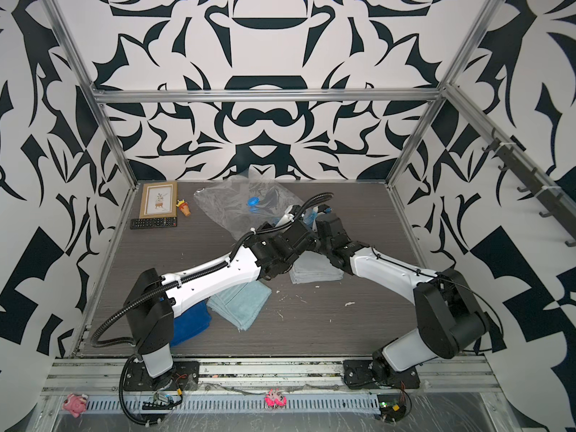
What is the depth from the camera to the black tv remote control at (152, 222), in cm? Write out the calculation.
True size ≈ 18.2 cm
Opposite edges: (128, 224), (177, 221)
Apparent size = √((177 − 128)² + (224 − 221)²) = 49 px
Focal length ≈ 270 px
Depth = focal length × true size ÷ apparent size = 270 × 18.2 ÷ 49 = 100.3 cm
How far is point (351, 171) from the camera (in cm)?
124.0
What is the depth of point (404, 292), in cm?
52.0
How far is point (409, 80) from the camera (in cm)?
92.2
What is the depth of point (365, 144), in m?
1.13
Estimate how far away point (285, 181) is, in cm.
126.7
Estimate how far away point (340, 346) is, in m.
0.81
